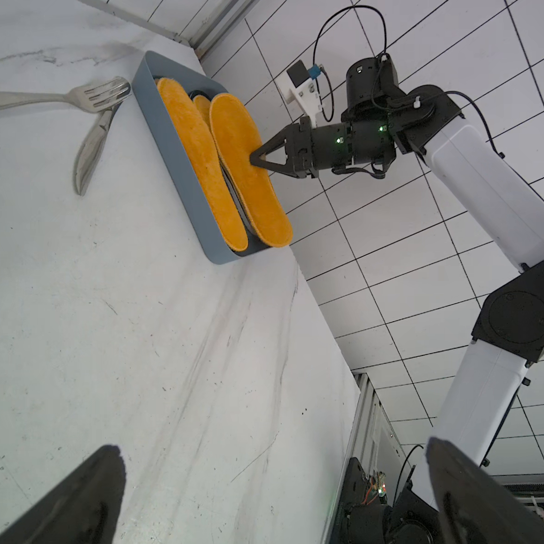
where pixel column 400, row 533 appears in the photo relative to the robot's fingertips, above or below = below
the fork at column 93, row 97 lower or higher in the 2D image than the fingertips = higher
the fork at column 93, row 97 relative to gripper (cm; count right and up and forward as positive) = [-18.9, +10.0, +32.4]
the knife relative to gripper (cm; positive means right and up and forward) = [-17.9, +5.8, +28.2]
